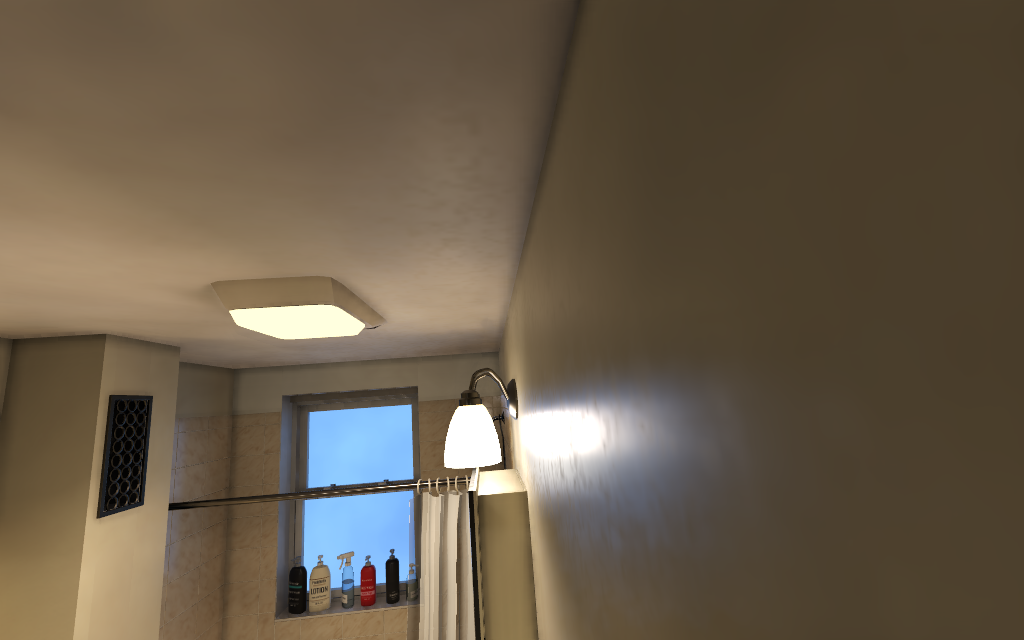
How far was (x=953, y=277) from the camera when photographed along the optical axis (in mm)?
77

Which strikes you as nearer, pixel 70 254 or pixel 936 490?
pixel 936 490

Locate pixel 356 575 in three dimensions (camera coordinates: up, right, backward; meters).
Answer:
(-2.289, -1.393, -3.775)

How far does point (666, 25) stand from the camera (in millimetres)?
180

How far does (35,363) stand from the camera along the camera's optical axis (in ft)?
4.030

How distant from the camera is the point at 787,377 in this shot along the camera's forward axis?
4.76 inches

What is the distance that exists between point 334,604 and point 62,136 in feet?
8.235

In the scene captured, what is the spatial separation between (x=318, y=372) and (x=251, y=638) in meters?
1.323

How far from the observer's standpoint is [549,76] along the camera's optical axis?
381 millimetres

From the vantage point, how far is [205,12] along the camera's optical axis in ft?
0.976

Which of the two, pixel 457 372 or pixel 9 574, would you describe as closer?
pixel 9 574

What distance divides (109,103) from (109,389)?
1282 mm

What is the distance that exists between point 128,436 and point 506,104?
1671mm

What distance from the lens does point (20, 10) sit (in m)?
0.287

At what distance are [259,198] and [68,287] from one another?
2.048ft

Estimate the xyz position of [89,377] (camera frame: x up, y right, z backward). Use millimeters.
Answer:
(-168, -1233, -1230)

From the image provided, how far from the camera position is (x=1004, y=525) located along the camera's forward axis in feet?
0.235

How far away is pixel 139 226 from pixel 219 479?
202.4 centimetres

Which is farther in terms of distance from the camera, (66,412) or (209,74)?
(66,412)

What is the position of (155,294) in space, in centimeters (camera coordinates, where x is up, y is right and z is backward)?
(5.6, -77.9, -92.1)

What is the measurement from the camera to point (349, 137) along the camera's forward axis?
0.444 metres

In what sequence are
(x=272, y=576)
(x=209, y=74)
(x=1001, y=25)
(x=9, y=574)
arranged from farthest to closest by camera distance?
(x=272, y=576), (x=9, y=574), (x=209, y=74), (x=1001, y=25)

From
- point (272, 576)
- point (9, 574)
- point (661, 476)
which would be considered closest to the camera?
point (661, 476)
